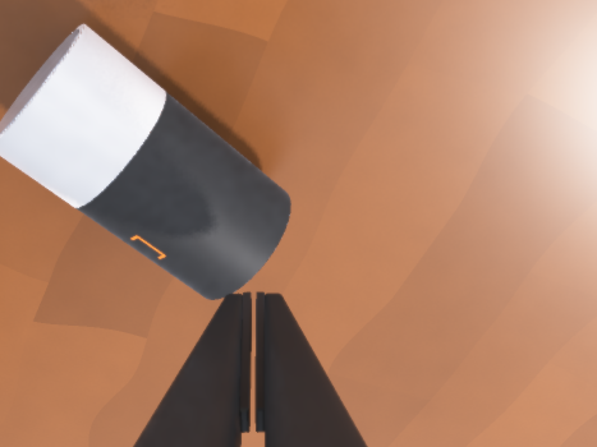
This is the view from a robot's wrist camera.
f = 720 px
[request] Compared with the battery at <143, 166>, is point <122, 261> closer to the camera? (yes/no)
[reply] No
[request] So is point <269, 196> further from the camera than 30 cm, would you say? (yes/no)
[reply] No
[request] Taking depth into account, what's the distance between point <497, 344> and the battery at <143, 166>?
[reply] 13.2 cm
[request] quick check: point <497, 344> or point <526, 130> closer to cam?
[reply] Point <526, 130>
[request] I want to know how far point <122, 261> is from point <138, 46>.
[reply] 6.4 cm
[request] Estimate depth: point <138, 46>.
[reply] 16.5 cm
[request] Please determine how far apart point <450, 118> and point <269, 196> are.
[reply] 5.0 cm
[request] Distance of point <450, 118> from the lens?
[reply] 17.9 cm
